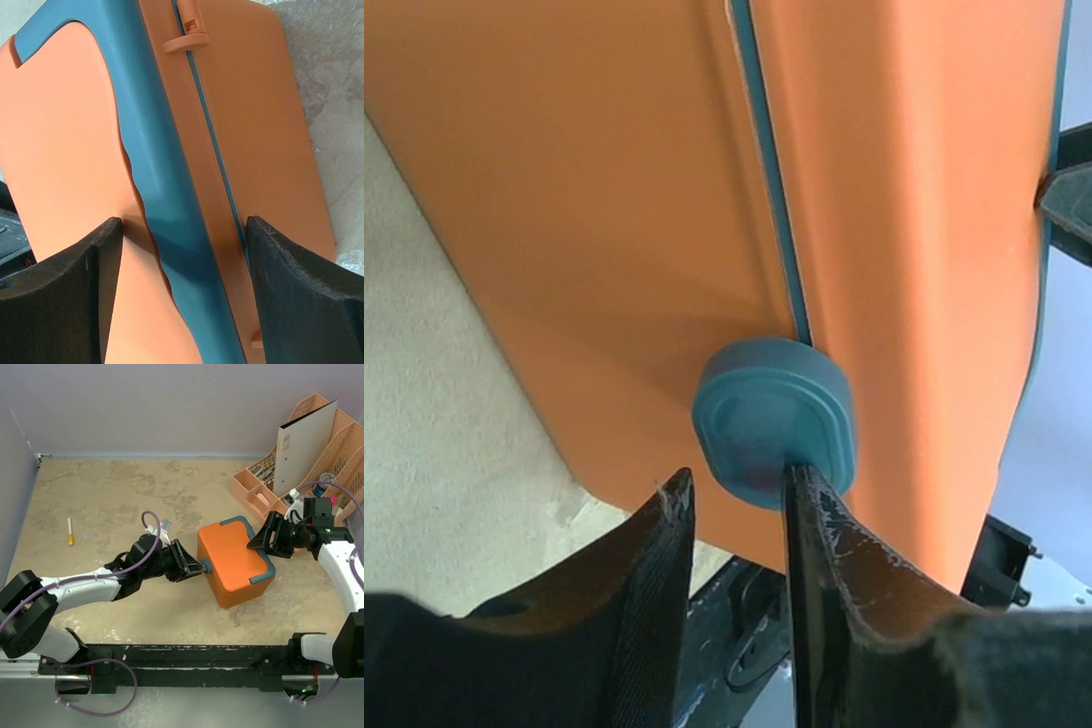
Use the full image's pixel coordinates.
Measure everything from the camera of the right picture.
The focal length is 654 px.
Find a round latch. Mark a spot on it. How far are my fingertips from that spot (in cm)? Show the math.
Where the fingertips would meet: at (751, 481), depth: about 14.8 cm
Round latch: at (771, 415), depth: about 14.7 cm
Forward = object depth - fingertip depth = 14.7 - 14.8 = -0.1 cm
Right of the fingertips: about 0.4 cm
Down from the fingertips: about -1.5 cm
Distance = sqrt(forward^2 + right^2 + down^2) = sqrt((-0.1)^2 + 0.4^2 + (-1.5)^2) = 1.6 cm
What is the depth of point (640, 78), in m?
0.119
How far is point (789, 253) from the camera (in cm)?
13.3
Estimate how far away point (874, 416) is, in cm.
15.5
